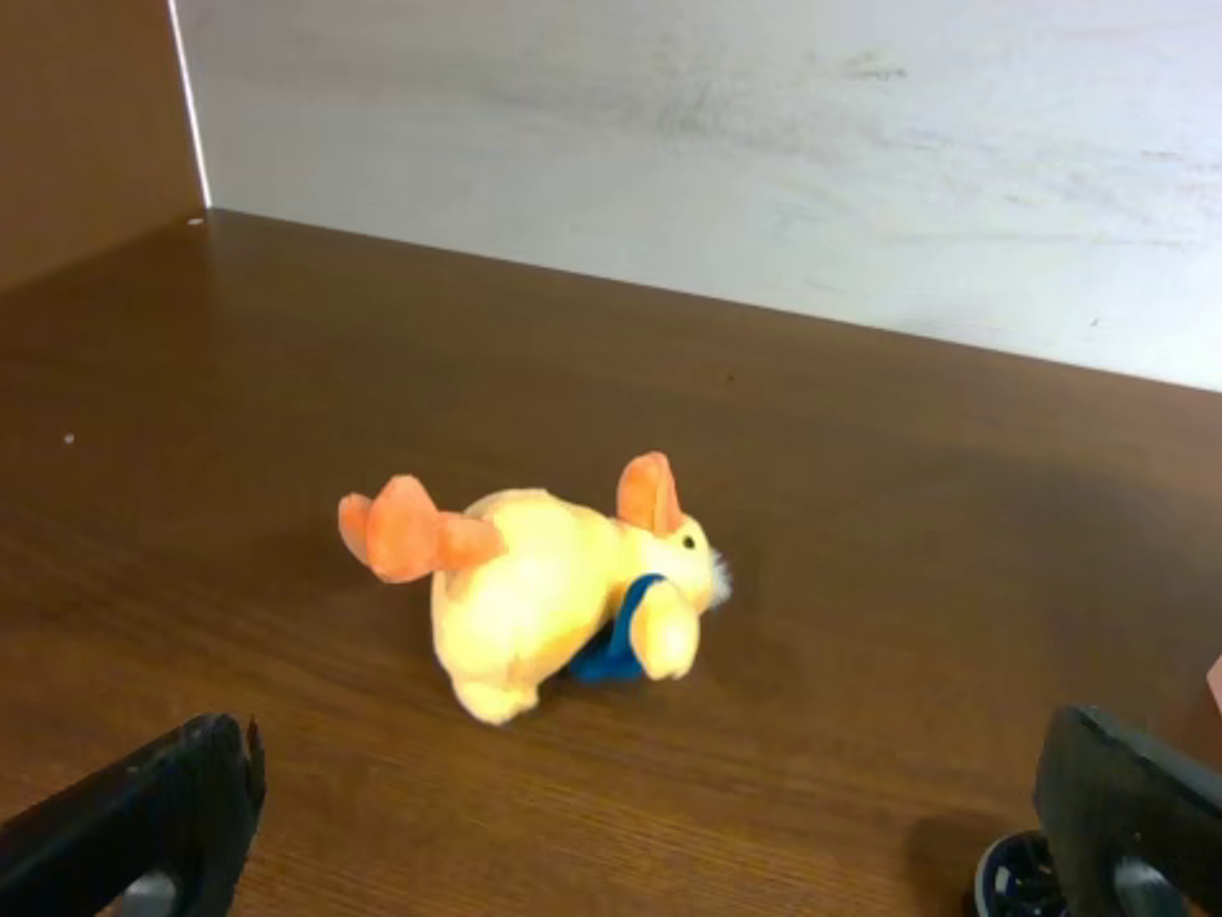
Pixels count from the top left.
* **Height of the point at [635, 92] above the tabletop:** 13.7 cm
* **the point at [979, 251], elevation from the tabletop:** 6.8 cm
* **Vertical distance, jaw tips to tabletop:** 16.4 cm
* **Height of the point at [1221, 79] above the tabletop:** 19.1 cm
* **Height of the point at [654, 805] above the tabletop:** 0.0 cm
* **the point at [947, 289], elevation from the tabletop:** 3.7 cm
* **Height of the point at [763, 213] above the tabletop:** 6.9 cm
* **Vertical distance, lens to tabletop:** 24.5 cm
